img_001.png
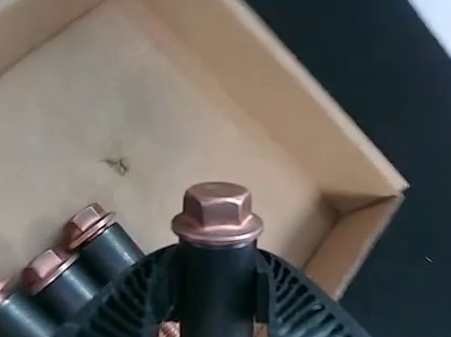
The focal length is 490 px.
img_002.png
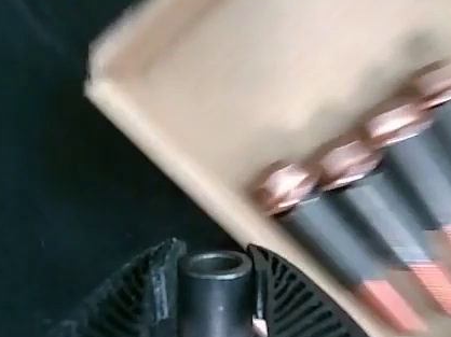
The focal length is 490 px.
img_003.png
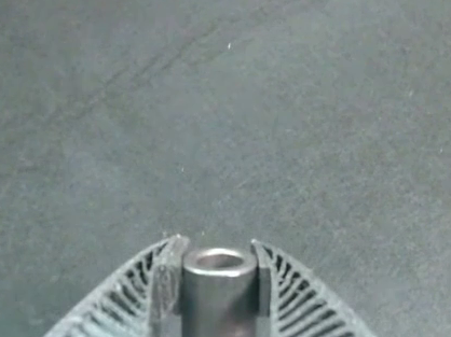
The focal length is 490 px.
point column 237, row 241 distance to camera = 20.9 centimetres
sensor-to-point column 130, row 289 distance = 11.0 centimetres
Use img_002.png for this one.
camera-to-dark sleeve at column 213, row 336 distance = 12.0 centimetres
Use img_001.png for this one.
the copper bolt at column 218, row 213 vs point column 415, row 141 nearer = the copper bolt at column 218, row 213
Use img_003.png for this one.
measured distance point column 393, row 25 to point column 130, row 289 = 22.2 centimetres
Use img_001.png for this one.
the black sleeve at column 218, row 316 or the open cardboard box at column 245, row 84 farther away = the open cardboard box
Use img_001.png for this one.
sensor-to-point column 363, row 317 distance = 23.6 centimetres
